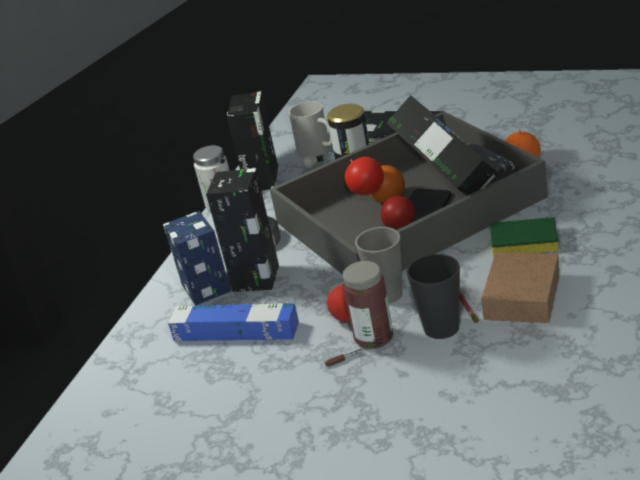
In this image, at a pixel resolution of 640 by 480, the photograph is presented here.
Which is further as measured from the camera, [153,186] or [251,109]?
[153,186]

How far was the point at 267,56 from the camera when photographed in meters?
5.16

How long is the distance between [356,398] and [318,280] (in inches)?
12.60

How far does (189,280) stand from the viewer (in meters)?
1.78

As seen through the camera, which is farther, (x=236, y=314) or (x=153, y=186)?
(x=153, y=186)

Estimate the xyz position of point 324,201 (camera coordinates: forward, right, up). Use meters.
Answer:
(2.020, 0.009, 0.073)

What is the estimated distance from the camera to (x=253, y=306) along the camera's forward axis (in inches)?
67.39

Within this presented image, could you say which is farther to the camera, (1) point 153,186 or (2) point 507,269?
(1) point 153,186

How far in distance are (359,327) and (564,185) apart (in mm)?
551

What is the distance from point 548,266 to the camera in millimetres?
1656

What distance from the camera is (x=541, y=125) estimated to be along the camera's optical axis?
2.13 m

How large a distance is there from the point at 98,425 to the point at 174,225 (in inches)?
14.83

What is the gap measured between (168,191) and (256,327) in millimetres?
2559

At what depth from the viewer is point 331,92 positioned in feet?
8.01

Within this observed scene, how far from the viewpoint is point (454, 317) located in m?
1.60

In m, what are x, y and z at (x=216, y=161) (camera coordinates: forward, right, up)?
(2.009, -0.196, 0.149)

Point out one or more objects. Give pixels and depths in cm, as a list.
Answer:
- can [347,129]: 207.3 cm

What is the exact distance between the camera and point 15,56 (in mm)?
5060
